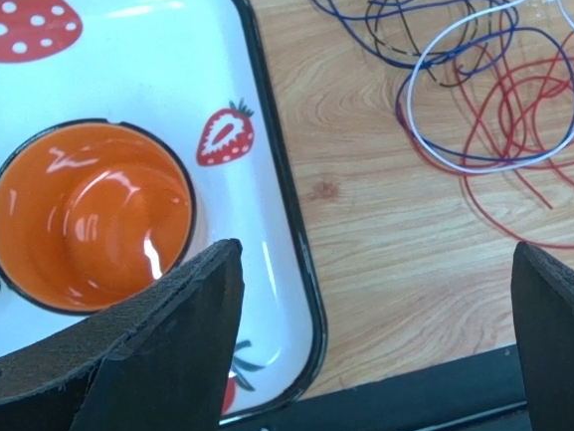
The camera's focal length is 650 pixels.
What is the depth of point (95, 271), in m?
0.344
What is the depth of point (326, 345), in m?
0.376
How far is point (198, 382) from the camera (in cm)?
11.1
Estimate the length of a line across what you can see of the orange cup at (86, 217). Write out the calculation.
Real span: about 8.8 cm
Edge pixels: (16, 289), (161, 141)
Span in pixels = sqrt((161 - 16)^2 + (289 - 141)^2) = 207 px
